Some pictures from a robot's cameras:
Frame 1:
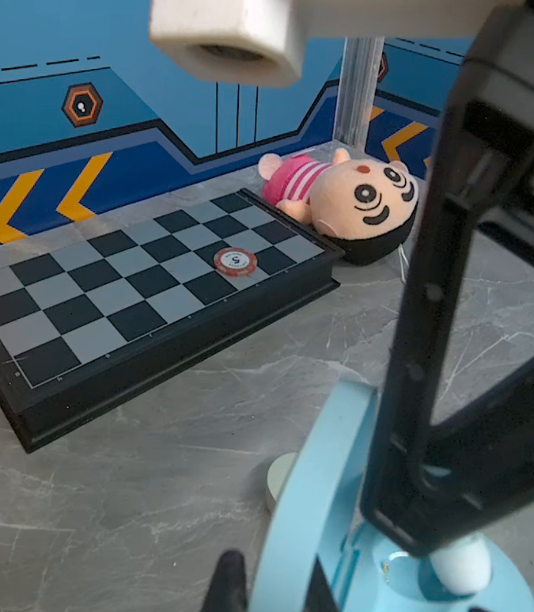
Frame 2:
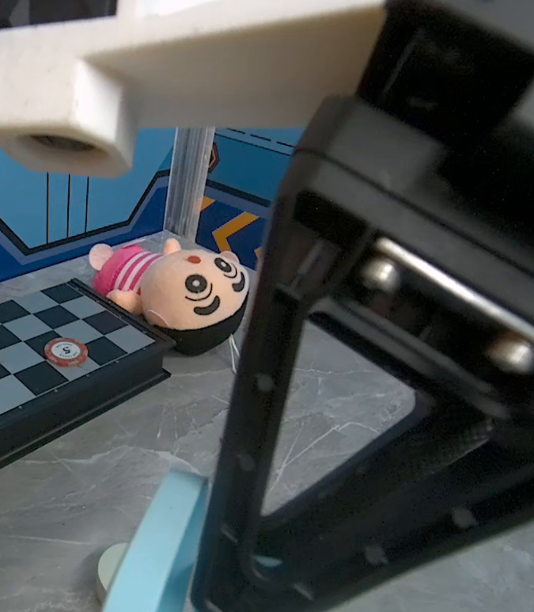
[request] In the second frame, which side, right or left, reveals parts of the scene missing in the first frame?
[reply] right
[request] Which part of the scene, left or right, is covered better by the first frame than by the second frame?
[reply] left
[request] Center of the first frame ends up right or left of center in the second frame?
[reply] left
